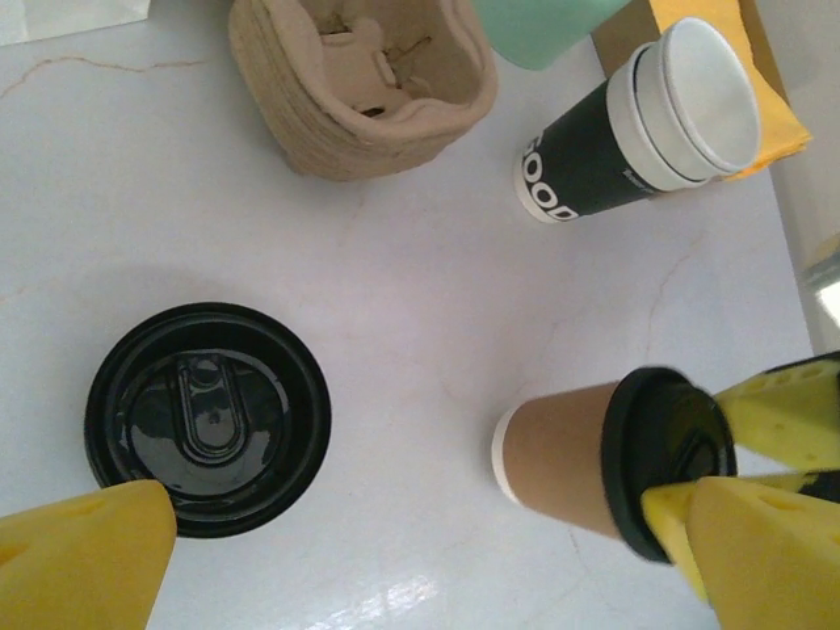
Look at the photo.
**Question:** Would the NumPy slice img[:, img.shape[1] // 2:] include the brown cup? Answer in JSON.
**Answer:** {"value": "yes"}

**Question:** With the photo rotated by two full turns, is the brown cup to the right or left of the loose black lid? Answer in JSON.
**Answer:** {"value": "right"}

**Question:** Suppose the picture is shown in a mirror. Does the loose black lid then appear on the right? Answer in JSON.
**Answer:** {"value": "yes"}

